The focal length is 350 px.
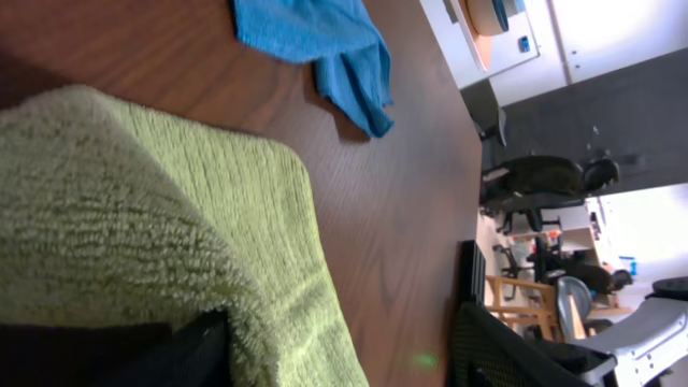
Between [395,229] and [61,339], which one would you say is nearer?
[61,339]

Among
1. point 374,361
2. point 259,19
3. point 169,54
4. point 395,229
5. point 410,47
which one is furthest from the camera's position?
point 410,47

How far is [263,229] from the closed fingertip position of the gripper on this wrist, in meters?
0.158

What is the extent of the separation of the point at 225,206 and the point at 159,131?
2.26 inches

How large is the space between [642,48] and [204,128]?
392.0 cm

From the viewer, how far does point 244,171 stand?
23.6 centimetres

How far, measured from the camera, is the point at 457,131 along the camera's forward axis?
69.4 cm

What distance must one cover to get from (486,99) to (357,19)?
343.1cm

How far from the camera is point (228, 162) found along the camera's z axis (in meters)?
0.225

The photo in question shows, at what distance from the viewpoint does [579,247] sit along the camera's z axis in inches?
154.48

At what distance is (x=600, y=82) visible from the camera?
2.946 m

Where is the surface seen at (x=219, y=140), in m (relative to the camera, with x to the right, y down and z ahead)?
(-0.081, -0.034, 0.223)

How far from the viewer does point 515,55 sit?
3.271 m

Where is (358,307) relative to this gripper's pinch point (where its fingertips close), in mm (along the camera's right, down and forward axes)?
(12, 69, 219)

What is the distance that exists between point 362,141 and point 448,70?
17.89 inches

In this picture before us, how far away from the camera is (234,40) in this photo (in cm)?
26.1

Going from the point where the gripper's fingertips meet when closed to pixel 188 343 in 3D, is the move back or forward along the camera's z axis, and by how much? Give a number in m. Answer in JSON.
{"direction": "back", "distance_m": 0.027}

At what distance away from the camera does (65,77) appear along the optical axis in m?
0.167

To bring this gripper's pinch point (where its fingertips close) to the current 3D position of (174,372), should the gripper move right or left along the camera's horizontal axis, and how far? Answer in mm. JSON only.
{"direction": "left", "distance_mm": 29}

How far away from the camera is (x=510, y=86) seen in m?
3.447

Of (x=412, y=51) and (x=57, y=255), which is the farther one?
(x=412, y=51)

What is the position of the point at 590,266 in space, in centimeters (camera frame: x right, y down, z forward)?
(228.6, 67.3, 323.3)

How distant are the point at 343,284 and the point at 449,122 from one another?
1.527ft

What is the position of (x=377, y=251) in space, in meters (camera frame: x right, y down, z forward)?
(0.033, 0.059, 0.361)

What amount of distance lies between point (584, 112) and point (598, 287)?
159.7cm

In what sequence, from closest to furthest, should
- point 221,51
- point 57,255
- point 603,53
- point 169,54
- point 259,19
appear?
point 57,255 < point 169,54 < point 221,51 < point 259,19 < point 603,53

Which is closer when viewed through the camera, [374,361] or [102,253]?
[102,253]
